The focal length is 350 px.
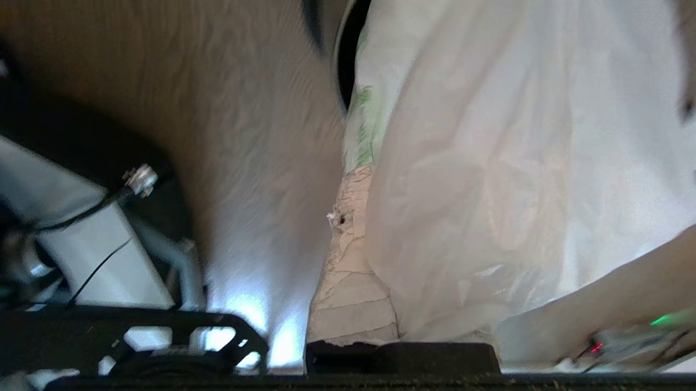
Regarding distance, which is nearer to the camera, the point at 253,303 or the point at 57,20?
the point at 57,20

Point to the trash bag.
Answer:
[490, 163]

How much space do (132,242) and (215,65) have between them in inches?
11.24

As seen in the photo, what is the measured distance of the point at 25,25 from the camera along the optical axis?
474 mm

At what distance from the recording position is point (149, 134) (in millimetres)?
590

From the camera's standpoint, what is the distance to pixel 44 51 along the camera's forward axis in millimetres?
494

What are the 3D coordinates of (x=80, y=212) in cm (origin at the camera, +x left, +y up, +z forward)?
(31.2, -2.1, 40.6)

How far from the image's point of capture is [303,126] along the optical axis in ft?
2.044

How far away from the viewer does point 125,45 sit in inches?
19.93

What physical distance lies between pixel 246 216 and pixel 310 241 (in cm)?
15.4

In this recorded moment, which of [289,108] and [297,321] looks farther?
[297,321]

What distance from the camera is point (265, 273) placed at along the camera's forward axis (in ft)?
2.701

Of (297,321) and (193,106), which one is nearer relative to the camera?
(193,106)

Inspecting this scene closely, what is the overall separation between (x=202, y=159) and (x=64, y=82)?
22.0cm

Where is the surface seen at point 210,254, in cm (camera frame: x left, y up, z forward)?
(30.0, -13.0, 76.2)

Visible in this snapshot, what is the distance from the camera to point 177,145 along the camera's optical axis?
1.991ft

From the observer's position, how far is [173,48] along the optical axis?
518mm

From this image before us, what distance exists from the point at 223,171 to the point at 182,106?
0.439 feet
